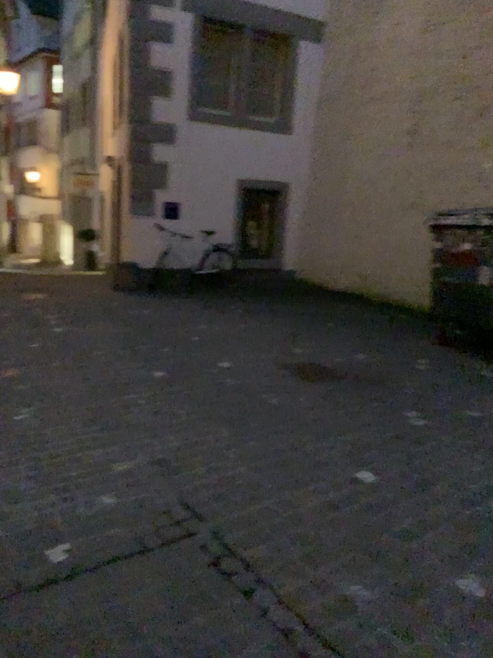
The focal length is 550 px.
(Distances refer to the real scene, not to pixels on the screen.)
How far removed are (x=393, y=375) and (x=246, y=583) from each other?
8.85 ft

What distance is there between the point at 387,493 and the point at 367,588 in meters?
0.69

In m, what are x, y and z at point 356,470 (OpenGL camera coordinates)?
(0.58, -0.77, -2.86)

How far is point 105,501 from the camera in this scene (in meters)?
2.52

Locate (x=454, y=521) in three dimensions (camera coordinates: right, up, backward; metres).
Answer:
(0.92, -0.88, -2.41)

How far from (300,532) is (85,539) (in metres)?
0.89

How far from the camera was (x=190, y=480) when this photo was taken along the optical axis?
9.03ft

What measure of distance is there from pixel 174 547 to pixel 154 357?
2755mm

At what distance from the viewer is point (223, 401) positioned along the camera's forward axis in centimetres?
383

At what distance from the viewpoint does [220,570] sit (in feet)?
6.86

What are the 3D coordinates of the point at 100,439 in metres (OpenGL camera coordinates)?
(-0.84, -0.68, -3.16)

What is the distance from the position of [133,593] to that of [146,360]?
295 cm

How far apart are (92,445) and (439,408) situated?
2.23 metres

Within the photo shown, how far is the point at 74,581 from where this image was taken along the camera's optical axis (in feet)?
6.44

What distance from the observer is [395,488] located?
2.68 m

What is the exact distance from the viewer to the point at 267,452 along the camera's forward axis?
3.06 meters

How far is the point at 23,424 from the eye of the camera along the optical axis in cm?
330

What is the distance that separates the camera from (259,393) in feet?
13.1
